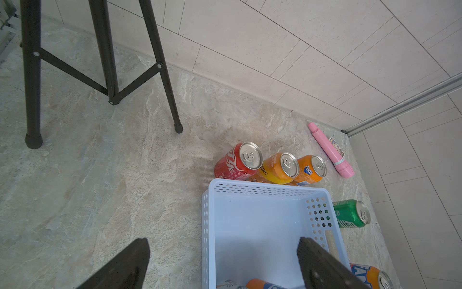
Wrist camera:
<question>From the tips of the fingers, how far forward along the approach axis is the green can located at (x=352, y=211) in centimetres? No need to be exact.</question>
<answer>Approx. 23 cm.</answer>
<question>Camera distance of the red can located at (x=239, y=165) in centimetres? No need to be exact.</question>
<answer>Approx. 30 cm.</answer>
<question>I want to know how far the light-blue perforated plastic basket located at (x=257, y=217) is from the camera. Use centimetres. No need to be exact.</question>
<answer>Approx. 39 cm.</answer>
<question>Does the red can located at (x=239, y=165) lie on the left-hand or right-hand side of the gripper?</question>
<answer>Right.</answer>
<question>What's the sideways correction so the jaws line up with the orange can located at (x=279, y=169) in centimetres? No need to be exact.</question>
<answer>Right by 11 cm.</answer>
